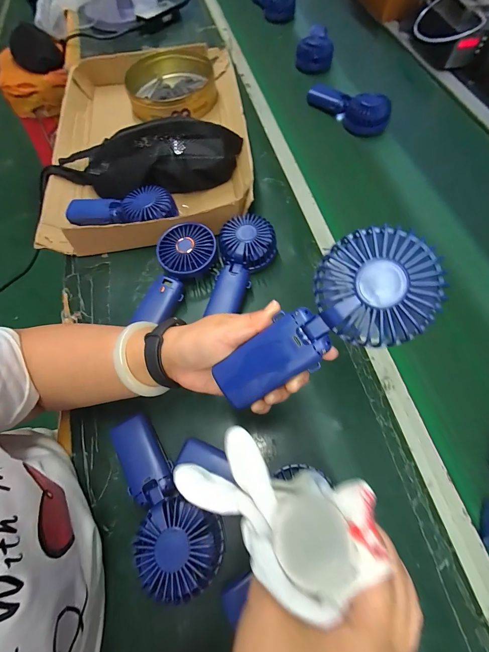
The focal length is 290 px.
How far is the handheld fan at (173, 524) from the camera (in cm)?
31.4
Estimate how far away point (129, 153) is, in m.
0.467
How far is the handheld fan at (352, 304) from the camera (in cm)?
21.7
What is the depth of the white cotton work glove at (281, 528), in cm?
17.6
